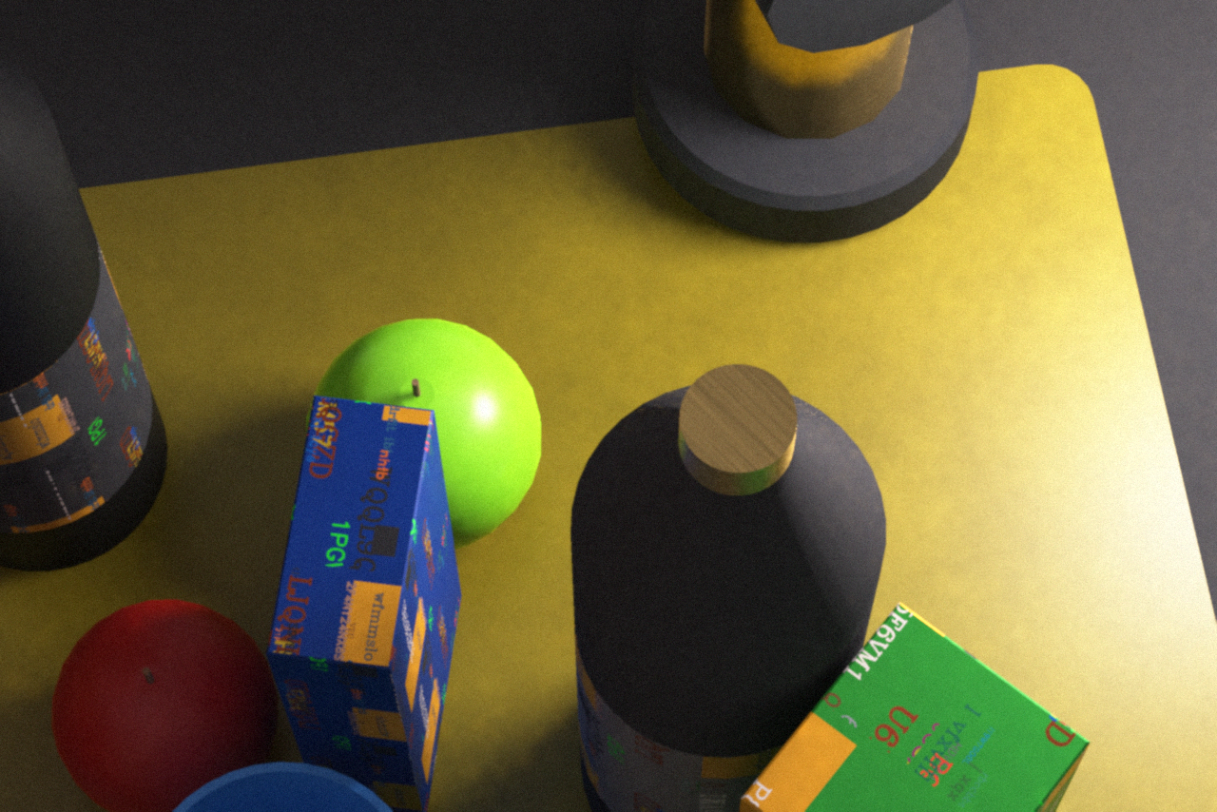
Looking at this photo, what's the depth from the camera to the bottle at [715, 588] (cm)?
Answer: Approximately 80.4 cm
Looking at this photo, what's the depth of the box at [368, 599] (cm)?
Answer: Approximately 89.7 cm
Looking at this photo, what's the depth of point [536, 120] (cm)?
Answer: Approximately 115.5 cm
